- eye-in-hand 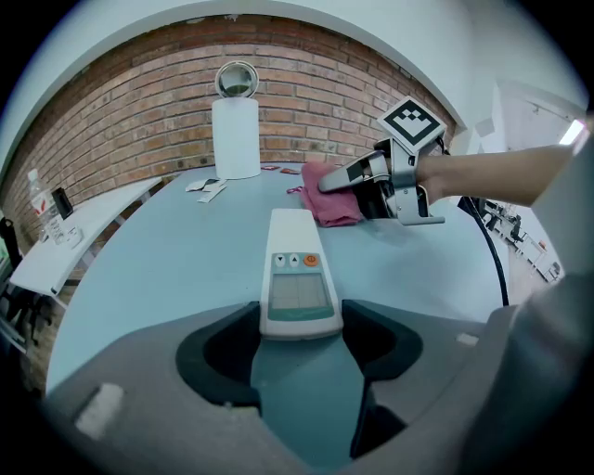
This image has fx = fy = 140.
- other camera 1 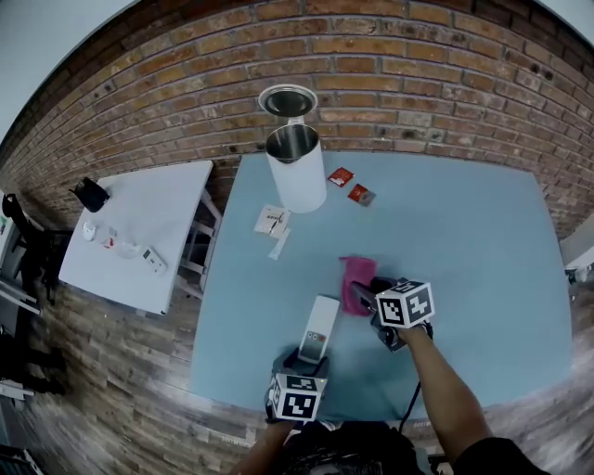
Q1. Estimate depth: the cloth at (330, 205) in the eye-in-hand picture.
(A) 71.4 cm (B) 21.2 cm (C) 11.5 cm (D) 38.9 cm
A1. B

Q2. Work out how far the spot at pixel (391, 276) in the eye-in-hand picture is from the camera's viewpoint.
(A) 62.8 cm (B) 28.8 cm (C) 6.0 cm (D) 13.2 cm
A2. D

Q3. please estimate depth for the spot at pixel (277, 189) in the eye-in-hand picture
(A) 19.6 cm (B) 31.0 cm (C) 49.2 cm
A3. B

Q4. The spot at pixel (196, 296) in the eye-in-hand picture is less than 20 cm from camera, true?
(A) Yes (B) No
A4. A

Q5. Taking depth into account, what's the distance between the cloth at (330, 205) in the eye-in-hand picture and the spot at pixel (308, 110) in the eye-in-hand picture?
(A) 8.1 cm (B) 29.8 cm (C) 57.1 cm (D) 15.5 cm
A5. C

